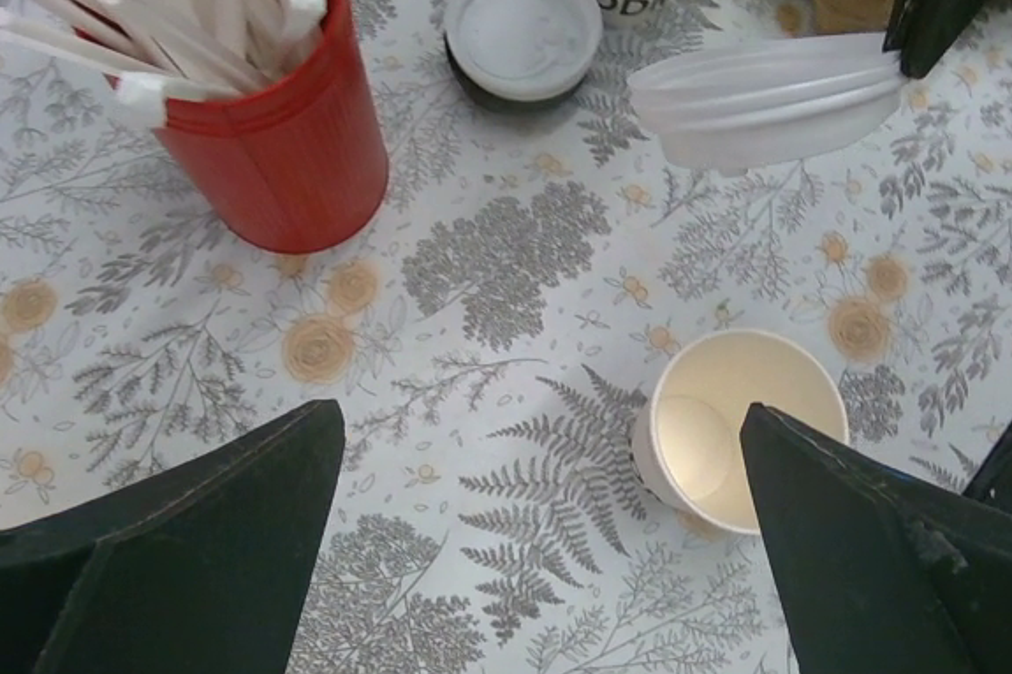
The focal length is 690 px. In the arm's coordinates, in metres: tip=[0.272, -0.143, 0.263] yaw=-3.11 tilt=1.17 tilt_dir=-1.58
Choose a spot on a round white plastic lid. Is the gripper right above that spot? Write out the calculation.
Round white plastic lid: pixel (766, 94)
Spot straight below the gripper: (497, 495)
Offset right in the image: about 0.063 m
Offset up in the image: about 0.096 m
Image right, in the arm's axes = (cos(yaw), sin(yaw)) = (cos(-3.11), sin(-3.11)) = (-1.000, -0.032)
Image up, in the arm's axes = (-sin(yaw), cos(yaw)) = (0.032, -1.000)
Move = offset right * image right + offset up * image up = 0.063 * (-1.000, -0.032) + 0.096 * (0.032, -1.000) = (-0.060, -0.098) m
Target = tip + move = (0.272, -0.143) + (-0.060, -0.098) = (0.212, -0.241) m
Distance to move = sqrt((-0.060)^2 + (-0.098)^2) = 0.115 m
Lined up (within 0.02 m)? 0.115 >= 0.02, so no
